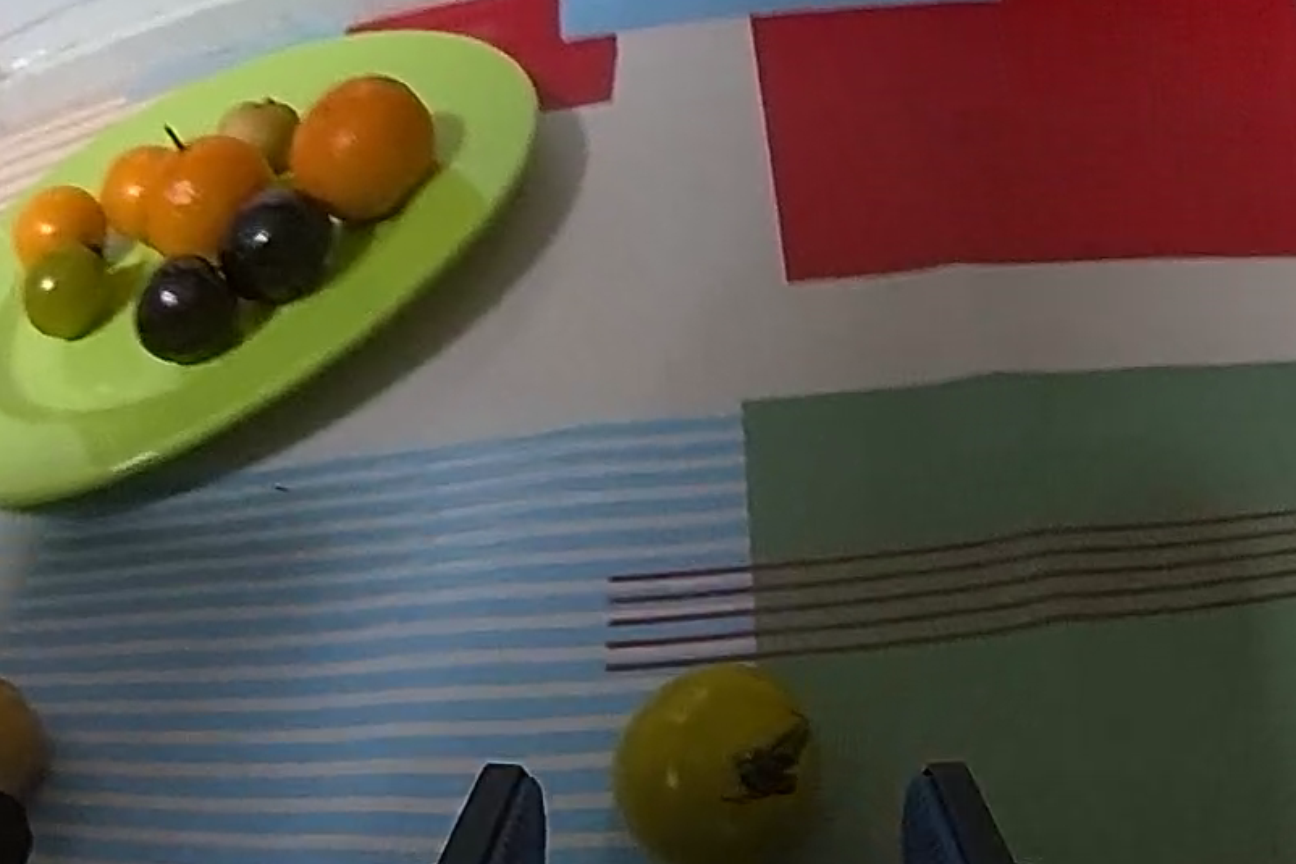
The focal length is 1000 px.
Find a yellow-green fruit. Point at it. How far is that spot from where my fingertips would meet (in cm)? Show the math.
Where the fingertips would meet: at (730, 796), depth ≈ 12.9 cm
Yellow-green fruit: at (718, 769), depth ≈ 12.5 cm
Forward = object depth - fingertip depth = 12.5 - 12.9 = -0.4 cm
Right of the fingertips ≈ -0.2 cm
Down from the fingertips ≈ -0.5 cm
Total distance = √(forward² + right² + down²) = √((-0.4)² + (-0.2)² + (-0.5)²) = 0.7 cm
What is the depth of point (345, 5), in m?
0.329
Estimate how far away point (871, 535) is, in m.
0.176
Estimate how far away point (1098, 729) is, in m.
0.147
